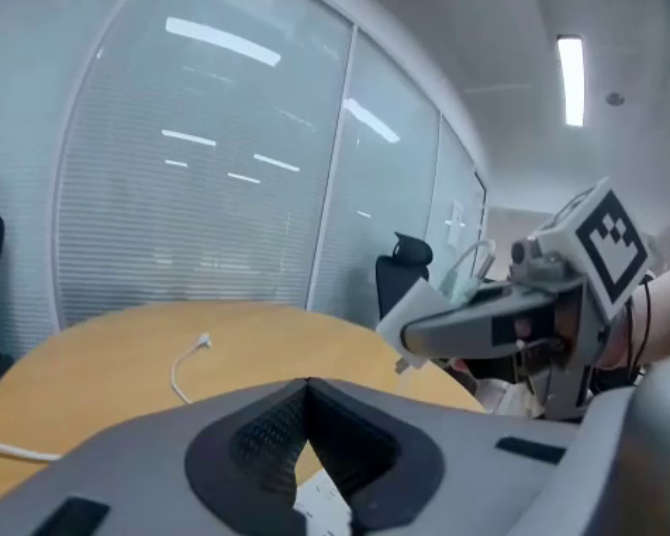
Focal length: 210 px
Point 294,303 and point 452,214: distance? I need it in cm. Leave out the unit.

190.7

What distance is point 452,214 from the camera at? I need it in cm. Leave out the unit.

206.6

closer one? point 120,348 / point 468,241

point 120,348

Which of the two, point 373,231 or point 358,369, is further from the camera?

point 373,231

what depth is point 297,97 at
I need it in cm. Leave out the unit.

79.7

